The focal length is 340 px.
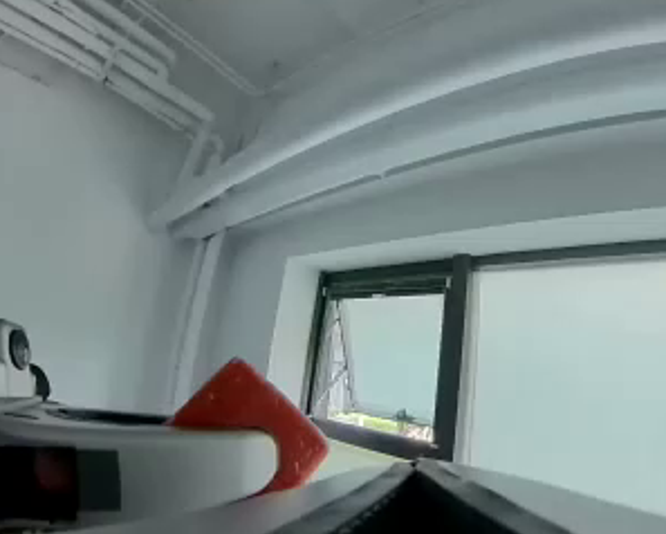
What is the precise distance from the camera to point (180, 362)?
205.4 centimetres

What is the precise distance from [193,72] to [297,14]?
97.2 centimetres

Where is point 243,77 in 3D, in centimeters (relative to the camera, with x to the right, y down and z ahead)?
(-73.7, -145.9, 251.5)

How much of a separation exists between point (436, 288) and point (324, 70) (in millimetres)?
1706

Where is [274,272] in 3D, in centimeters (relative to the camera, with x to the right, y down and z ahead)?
(-33.2, 3.0, 195.6)

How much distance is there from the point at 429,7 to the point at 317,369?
6.965 ft

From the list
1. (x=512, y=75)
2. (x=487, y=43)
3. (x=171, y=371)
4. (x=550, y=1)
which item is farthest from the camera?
(x=171, y=371)

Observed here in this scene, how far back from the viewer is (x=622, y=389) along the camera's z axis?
87.5 centimetres

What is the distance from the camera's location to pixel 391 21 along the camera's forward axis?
1.740 metres

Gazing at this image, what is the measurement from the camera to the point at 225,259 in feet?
7.856

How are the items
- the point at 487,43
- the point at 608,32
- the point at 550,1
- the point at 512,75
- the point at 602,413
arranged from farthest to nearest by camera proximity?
the point at 550,1, the point at 602,413, the point at 512,75, the point at 487,43, the point at 608,32

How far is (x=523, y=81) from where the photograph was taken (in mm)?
792

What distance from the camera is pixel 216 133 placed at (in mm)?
2445

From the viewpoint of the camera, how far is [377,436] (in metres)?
1.450

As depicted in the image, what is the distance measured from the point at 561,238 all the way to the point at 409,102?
0.731m

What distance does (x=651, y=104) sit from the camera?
0.606 metres

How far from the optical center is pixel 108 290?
216.2cm

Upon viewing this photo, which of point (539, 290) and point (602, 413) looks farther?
point (539, 290)

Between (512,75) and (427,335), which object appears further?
(427,335)

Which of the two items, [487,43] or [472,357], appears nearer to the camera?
[487,43]

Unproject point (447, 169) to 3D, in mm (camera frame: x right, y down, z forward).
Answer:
(433, -387, 1245)

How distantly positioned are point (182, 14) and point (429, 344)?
2632 millimetres

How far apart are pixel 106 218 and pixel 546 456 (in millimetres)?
2814
